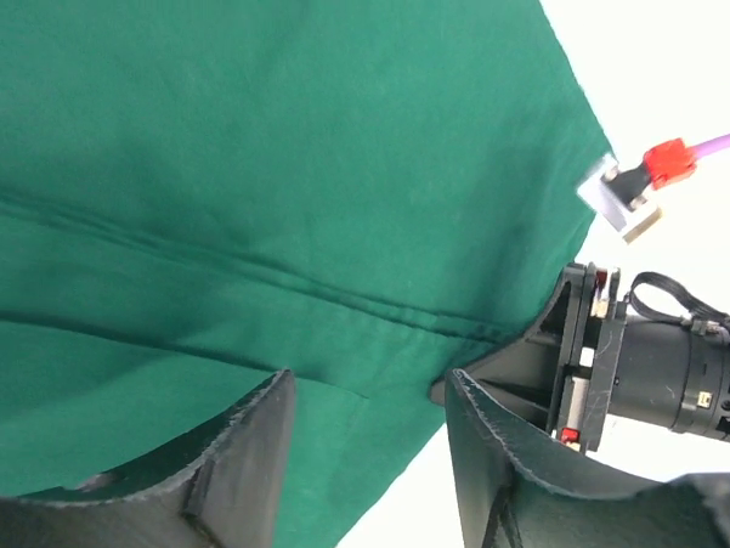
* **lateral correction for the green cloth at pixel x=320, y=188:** Left.
